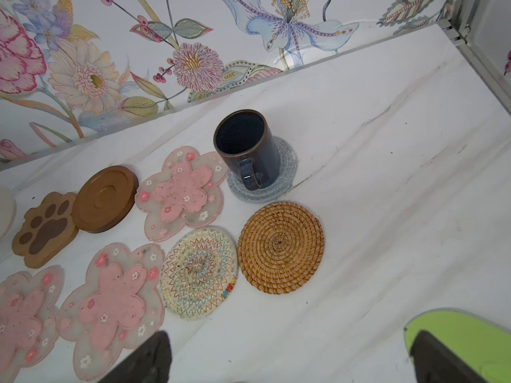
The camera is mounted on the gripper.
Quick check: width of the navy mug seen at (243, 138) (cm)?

5.9 cm

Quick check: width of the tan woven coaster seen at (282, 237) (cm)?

10.4 cm

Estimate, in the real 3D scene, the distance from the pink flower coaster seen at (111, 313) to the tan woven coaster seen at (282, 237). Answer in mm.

235 mm

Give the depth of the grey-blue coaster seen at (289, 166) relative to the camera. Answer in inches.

13.4 in

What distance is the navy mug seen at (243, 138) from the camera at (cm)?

31.2 cm

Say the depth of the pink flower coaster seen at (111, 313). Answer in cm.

31.1 cm

